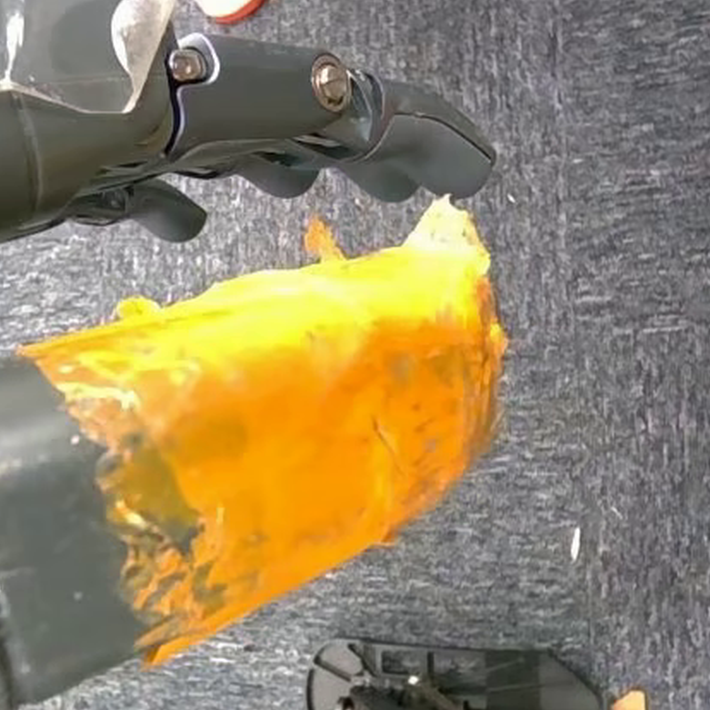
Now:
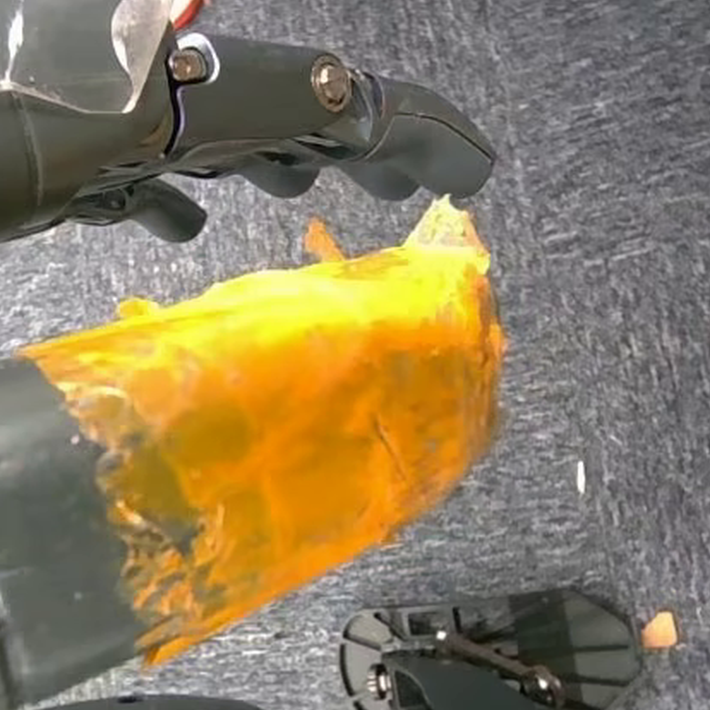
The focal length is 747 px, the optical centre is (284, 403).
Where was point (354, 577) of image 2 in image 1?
[333, 603]
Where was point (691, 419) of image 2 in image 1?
[695, 505]
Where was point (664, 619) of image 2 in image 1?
[636, 698]
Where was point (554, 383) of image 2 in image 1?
[564, 445]
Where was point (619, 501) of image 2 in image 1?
[610, 574]
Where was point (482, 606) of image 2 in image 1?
[457, 654]
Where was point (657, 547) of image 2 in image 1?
[640, 626]
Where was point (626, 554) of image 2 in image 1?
[609, 627]
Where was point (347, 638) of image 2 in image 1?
[317, 664]
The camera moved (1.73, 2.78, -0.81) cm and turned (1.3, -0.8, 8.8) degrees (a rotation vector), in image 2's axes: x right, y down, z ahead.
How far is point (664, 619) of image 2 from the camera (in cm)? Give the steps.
Match in image 1: (636, 698)
Lens distortion: small
Without the rotation = (636, 698) rotated by (-1.3, 0.8, -8.8) degrees = (695, 661)
Shift in y = 661 - 619 = 42 px
Pixels from centre = 661 - 403 = 258 px
Depth = (focal length × move down - pixels from centre × move ahead) / shift = (747 × 2.78 - 258 × (-0.81)) / 42 = (2076.66 - (-208.98)) / 42 = 2285.64 / 42 = 54.4 cm
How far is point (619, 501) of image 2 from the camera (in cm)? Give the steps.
Match in image 1: (610, 574)
Lens distortion: small
Without the rotation = (610, 574) rotated by (-1.3, 0.8, -8.8) degrees = (648, 540)
Shift in y = 540 - 501 = 39 px
Pixels from centre = 540 - 403 = 137 px
Depth = (focal length × move down - pixels from centre × move ahead) / shift = (747 × 2.78 - 137 × (-0.81)) / 39 = (2076.66 - (-110.97)) / 39 = 2187.63 / 39 = 56.1 cm
